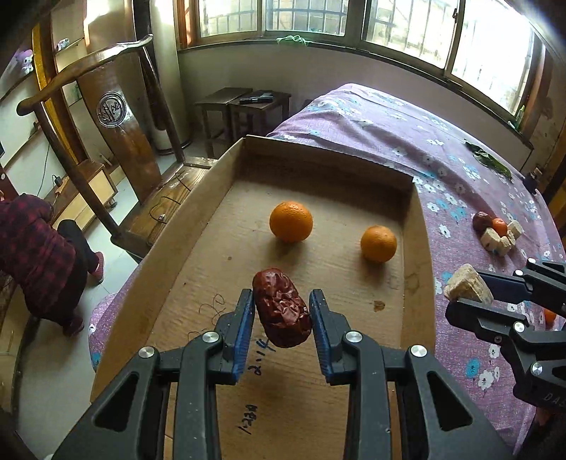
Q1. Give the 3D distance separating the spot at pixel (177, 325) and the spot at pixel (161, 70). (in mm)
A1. About 1759 mm, straight-line.

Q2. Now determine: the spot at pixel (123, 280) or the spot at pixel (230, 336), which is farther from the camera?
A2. The spot at pixel (123, 280) is the farther one.

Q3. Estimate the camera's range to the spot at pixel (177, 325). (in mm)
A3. I'd estimate 146 mm.

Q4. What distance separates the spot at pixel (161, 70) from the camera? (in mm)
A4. Depth: 1035 mm.

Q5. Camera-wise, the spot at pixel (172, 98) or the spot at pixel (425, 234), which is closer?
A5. Pretty sure it's the spot at pixel (425, 234).

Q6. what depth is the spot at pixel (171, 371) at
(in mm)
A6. Estimated at 62 mm.

